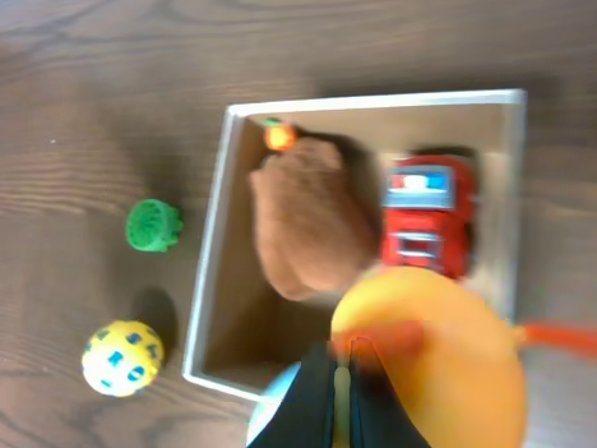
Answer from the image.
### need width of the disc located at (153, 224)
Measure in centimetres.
Around 5.8 cm.

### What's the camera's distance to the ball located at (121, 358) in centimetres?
Around 35.2 cm.

